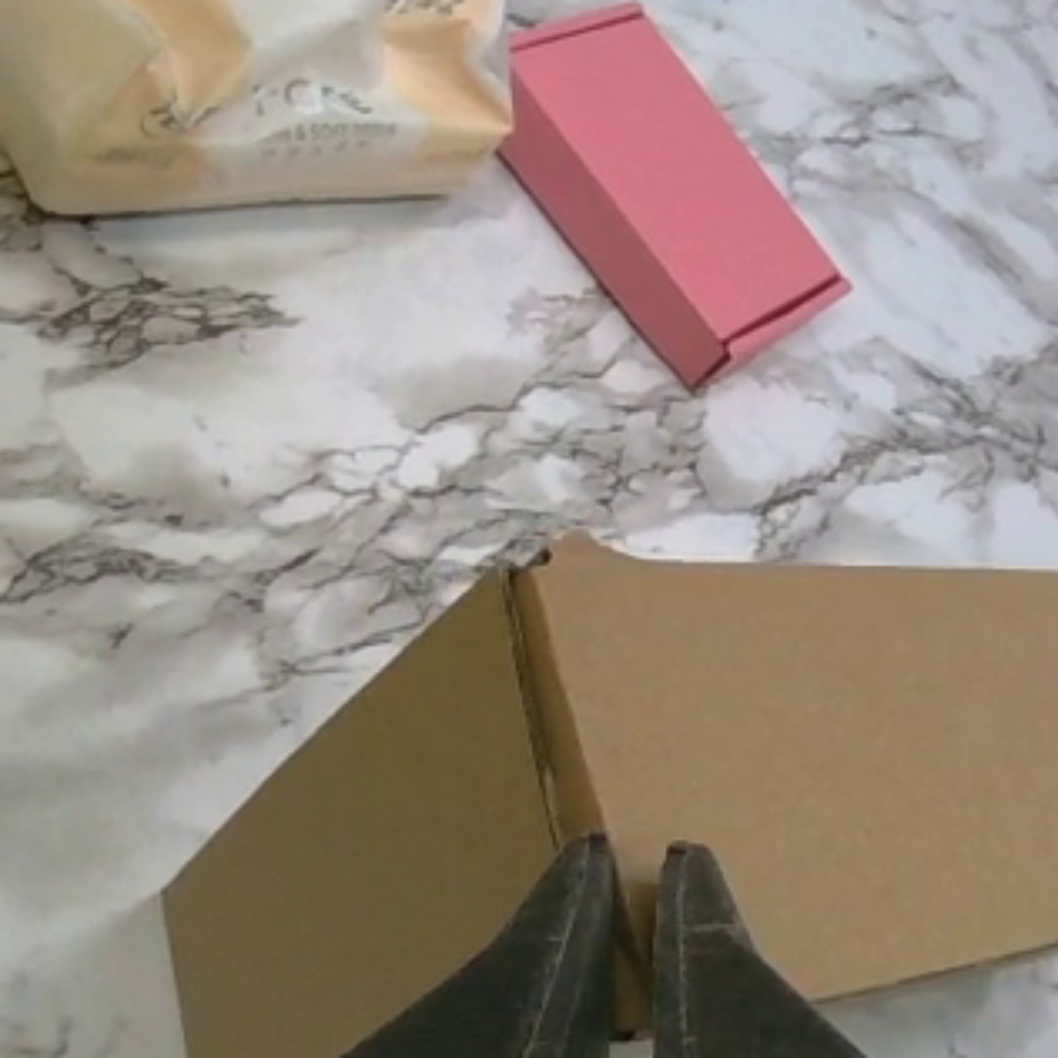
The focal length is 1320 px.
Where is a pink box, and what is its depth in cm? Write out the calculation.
Position in the image: (621, 145)
Edges: (532, 30), (767, 343)
Span in the image = sqrt((767 - 532)^2 + (343 - 30)^2) = 391 px
True span: about 13.0 cm
Distance from the camera = focal length * true span / span in the image = 1320 * 13.0 / 391 = 43.9 cm
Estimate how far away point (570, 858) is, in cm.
13.9
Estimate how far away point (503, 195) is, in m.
0.438
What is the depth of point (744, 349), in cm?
44.1
